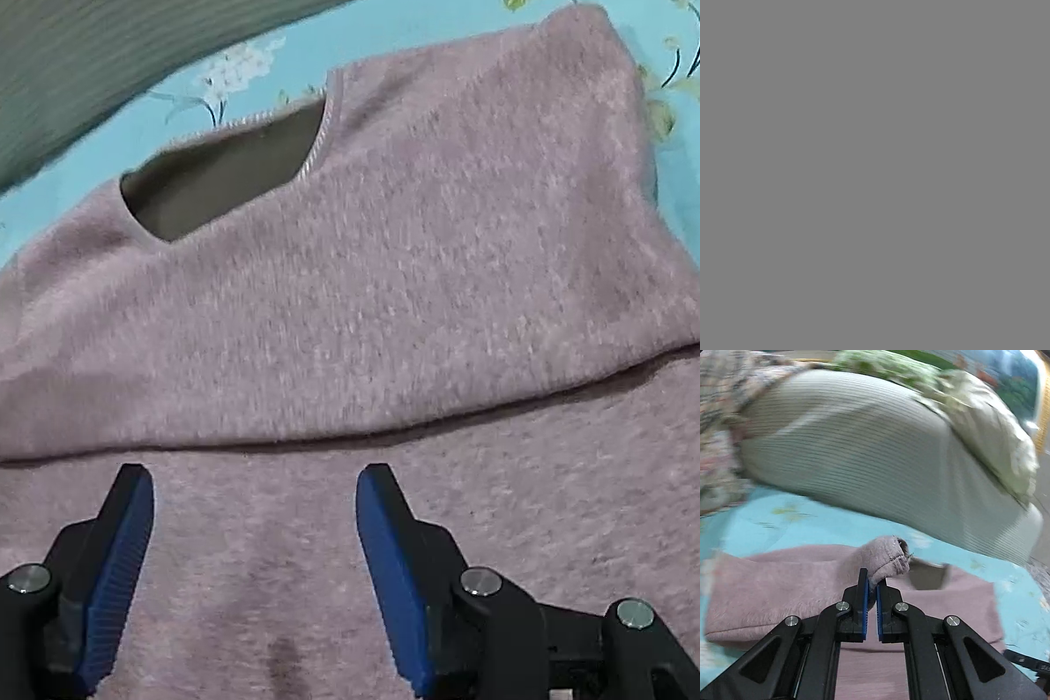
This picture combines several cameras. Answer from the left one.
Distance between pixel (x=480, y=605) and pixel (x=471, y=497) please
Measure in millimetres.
Straight line: 90 millimetres.
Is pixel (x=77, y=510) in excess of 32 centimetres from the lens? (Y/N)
N
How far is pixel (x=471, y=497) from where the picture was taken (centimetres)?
Estimated at 16 centimetres.
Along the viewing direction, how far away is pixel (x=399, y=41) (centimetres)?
31 centimetres or so.
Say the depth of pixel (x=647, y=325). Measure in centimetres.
That's 16 centimetres.
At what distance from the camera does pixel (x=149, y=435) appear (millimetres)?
It's roughly 229 millimetres from the lens.
